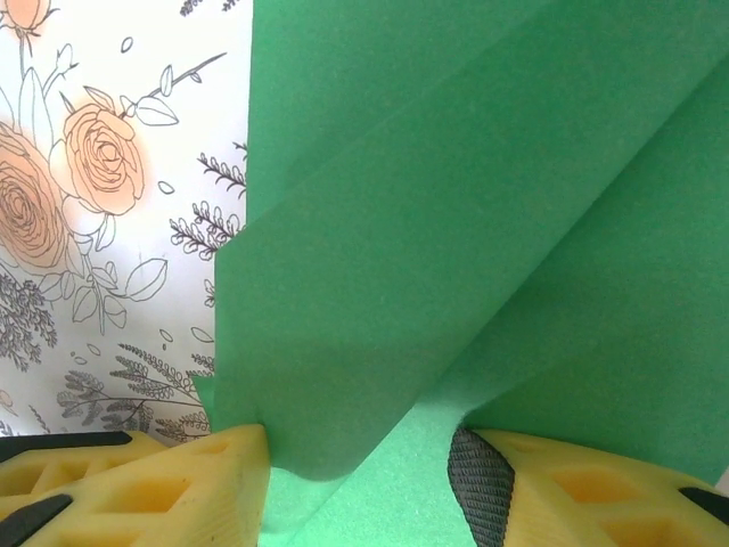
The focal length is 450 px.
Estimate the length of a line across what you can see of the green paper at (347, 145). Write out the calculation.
Physical size ≈ 6.1 cm
Endpoints: (254, 63), (513, 291)
Size in pixels = √((513 - 254)² + (291 - 63)²) = 345 px
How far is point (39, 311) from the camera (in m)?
0.140
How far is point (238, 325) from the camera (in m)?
0.087
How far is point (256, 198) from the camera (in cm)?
9.0
